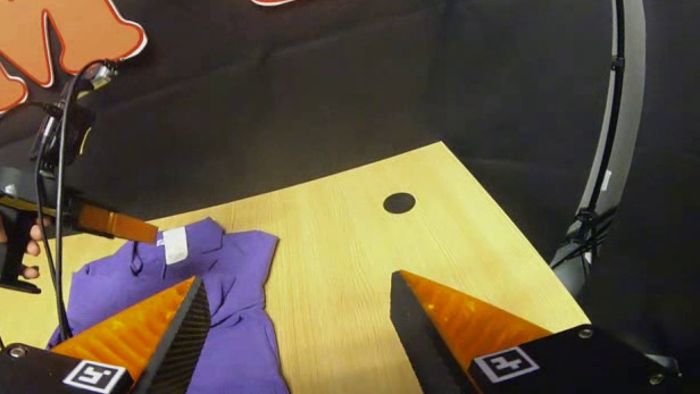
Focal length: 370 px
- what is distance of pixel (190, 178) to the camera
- about 641 millimeters
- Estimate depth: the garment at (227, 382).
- about 371 millimeters
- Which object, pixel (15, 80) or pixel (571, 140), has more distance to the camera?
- pixel (571, 140)
